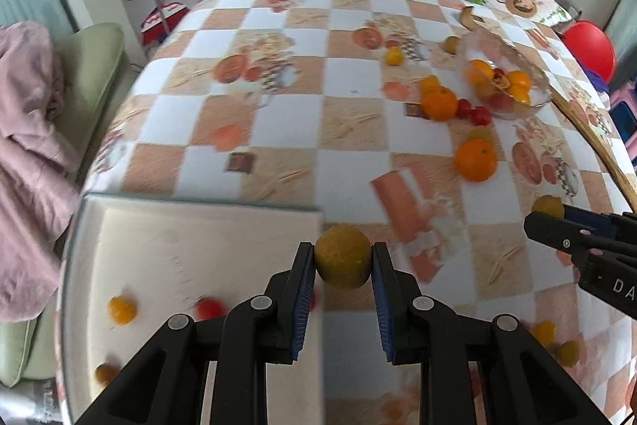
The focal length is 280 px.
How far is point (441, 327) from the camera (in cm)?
6.3
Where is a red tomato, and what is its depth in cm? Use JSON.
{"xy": [209, 307], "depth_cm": 15.4}
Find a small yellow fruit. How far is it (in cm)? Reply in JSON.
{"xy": [545, 204], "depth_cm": 14.6}
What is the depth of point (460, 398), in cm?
3.9
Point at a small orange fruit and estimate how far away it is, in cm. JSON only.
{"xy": [475, 159], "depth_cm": 21.4}
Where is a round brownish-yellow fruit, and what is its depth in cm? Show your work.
Location: (344, 246)
Opposite edges: (342, 225), (342, 288)
Size in pixels = 288 − 225 = 63 px
Actual size ≈ 2.7 cm
Depth = focal length × actual size ÷ size in pixels = 280 × 2.7 ÷ 63 = 12.0 cm
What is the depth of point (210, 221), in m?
0.193
